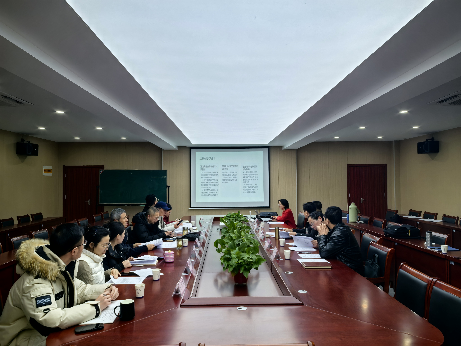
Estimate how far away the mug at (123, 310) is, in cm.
211.5
